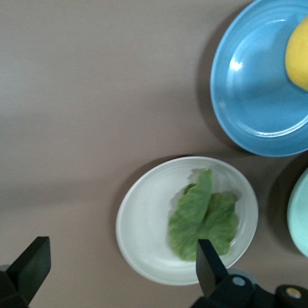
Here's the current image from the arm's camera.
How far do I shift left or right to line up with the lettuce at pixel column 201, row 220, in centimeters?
right by 9.6
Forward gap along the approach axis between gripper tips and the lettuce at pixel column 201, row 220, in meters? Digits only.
0.174
